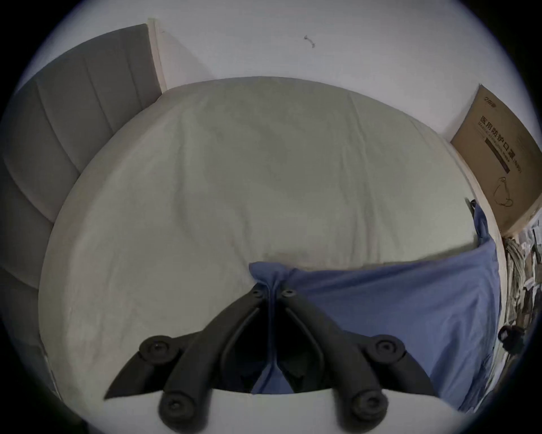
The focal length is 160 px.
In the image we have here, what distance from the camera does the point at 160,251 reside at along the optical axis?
0.122 metres

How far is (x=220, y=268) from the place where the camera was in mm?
119

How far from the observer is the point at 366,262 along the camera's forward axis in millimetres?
125

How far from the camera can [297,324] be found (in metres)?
0.065

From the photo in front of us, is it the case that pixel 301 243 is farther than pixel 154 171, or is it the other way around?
pixel 154 171

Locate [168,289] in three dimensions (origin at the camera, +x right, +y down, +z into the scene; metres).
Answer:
(-0.084, 0.059, 0.107)

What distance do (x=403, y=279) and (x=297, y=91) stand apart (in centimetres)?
46.3

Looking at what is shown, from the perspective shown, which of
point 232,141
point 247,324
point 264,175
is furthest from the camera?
point 232,141

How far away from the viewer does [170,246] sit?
125mm

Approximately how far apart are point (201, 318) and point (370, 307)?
0.143 m

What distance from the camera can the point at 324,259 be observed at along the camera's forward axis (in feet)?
0.414

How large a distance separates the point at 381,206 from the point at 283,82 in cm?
49.6

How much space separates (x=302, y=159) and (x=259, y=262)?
0.132 metres

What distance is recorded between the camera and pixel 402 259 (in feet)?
0.412

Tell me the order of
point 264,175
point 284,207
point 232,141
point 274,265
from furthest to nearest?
1. point 232,141
2. point 264,175
3. point 284,207
4. point 274,265

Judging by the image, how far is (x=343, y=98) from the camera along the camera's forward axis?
35.7 cm

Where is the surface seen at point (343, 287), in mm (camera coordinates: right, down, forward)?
(63, 60, 122)

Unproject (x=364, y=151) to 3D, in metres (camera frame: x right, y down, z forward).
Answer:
(0.145, -0.103, 0.209)

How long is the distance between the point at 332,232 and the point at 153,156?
263 mm

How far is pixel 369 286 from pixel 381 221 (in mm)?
70

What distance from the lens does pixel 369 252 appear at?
0.129 m

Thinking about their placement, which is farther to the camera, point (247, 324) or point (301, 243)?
point (301, 243)

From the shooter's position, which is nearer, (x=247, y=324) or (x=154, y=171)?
(x=247, y=324)
